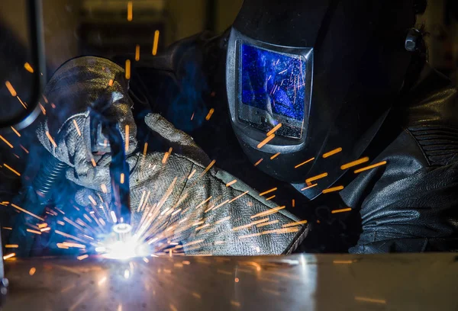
Give me the width of the reflective visor at pixel column 272, row 89, please. Answer in meters.
0.123
Which is closer to where the photo was taken from, the welding torch at pixel column 117, row 168 or the reflective visor at pixel column 272, row 89?
welding torch
